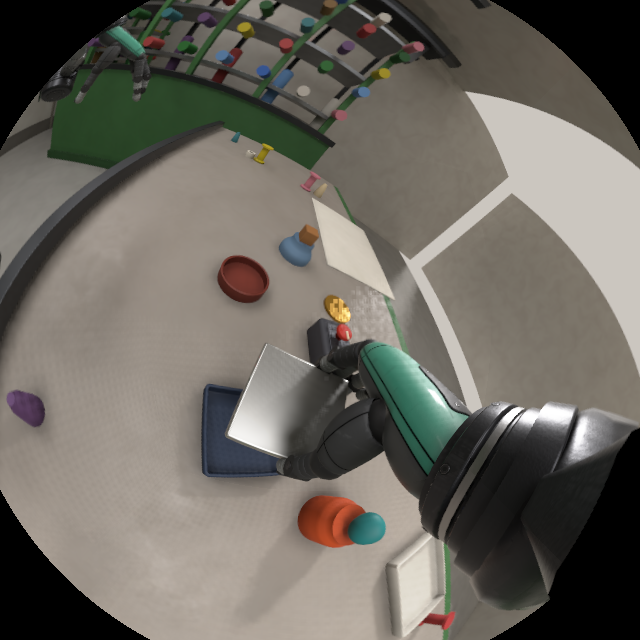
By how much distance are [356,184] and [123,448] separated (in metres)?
4.935

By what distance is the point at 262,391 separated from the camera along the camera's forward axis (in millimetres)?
160

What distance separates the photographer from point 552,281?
9.701 ft

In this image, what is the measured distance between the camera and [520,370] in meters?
3.353

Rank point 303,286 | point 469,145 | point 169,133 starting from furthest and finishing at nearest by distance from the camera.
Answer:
point 469,145
point 169,133
point 303,286

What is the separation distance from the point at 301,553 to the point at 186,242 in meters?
0.627

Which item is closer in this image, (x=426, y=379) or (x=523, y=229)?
(x=426, y=379)

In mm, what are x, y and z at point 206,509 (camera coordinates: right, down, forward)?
(-150, 250, 182)

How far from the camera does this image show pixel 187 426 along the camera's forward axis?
0.237 m

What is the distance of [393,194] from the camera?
4.164 m

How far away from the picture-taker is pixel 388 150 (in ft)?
10.779

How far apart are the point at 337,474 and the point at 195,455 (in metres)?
0.238

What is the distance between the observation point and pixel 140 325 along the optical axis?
0.258 metres

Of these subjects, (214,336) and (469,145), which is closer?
(214,336)

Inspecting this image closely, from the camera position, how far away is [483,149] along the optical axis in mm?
2937

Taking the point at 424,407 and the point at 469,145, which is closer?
the point at 424,407

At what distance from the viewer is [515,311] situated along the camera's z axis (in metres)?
3.746

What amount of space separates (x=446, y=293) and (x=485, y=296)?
1217 millimetres

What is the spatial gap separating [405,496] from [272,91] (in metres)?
2.678

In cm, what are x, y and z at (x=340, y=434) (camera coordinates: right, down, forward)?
(1.0, 5.3, 9.1)

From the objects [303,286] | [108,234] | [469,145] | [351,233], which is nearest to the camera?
[108,234]

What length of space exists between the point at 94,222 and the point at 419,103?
5014mm

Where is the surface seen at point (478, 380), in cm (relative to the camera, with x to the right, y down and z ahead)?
(384.1, 146.6, 418.0)
